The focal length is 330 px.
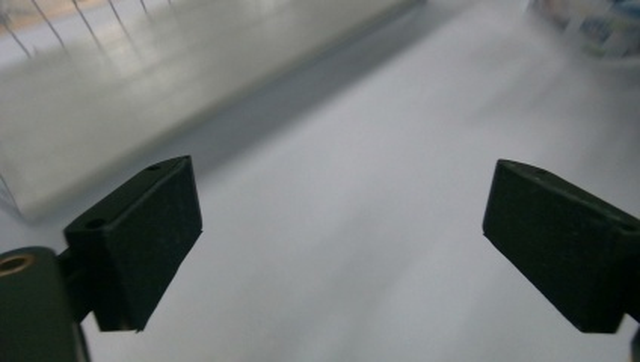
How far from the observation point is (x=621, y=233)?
0.061 metres

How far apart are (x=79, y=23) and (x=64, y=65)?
0.063 metres

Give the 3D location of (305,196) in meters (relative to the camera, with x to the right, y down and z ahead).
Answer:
(-0.009, 0.010, 0.207)

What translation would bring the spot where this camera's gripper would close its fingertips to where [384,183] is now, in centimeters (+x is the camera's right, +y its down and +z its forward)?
(3.2, -0.1, 10.2)

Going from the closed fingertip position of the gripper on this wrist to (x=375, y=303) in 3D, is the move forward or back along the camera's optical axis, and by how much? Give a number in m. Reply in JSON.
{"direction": "forward", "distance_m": 0.058}

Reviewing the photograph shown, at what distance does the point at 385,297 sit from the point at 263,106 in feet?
0.540

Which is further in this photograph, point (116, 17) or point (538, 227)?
point (116, 17)

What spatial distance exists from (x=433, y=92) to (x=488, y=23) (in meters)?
0.127

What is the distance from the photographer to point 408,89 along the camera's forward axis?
266mm

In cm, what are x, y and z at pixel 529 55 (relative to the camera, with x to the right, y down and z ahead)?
(18.9, -11.5, 29.5)

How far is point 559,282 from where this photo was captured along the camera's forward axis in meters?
0.074

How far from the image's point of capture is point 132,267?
0.069 metres

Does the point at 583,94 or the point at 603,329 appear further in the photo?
the point at 583,94

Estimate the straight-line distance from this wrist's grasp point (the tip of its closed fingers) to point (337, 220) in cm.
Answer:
8.9

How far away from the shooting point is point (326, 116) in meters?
0.248

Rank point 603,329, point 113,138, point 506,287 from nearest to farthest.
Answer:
1. point 603,329
2. point 506,287
3. point 113,138

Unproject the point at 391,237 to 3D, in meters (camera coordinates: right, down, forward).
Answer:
(0.042, 0.033, 0.192)

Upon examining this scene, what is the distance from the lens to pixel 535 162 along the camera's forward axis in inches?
8.88

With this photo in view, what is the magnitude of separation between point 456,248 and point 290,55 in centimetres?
19.3

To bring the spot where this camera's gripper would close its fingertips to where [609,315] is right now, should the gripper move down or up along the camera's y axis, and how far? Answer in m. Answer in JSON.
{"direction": "down", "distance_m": 0.026}

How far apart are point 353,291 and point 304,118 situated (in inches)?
5.20

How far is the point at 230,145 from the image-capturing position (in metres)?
0.231

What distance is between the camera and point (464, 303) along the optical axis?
0.170m

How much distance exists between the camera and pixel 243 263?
0.182 meters

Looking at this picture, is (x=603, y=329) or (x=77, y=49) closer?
(x=603, y=329)

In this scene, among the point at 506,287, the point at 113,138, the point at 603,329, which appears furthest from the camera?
the point at 113,138

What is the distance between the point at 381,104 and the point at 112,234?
223 millimetres
